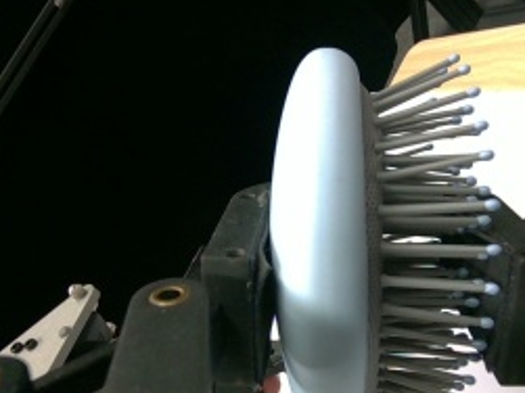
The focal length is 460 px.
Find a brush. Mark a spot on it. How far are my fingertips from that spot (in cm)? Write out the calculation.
Where the fingertips would meet: pixel (356, 226), depth ≈ 11.2 cm
Brush: pixel (385, 322), depth ≈ 9.0 cm
Ahead = object depth − fingertip depth = 9.0 − 11.2 = -2.2 cm
Right of the fingertips ≈ 0.4 cm
Down from the fingertips ≈ 1.8 cm
Total distance = √(ahead² + right² + down²) = √((-2.2)² + 0.4² + 1.8²) = 2.9 cm
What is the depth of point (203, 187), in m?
1.196
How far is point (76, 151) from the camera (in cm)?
100.2
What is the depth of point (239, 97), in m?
1.225
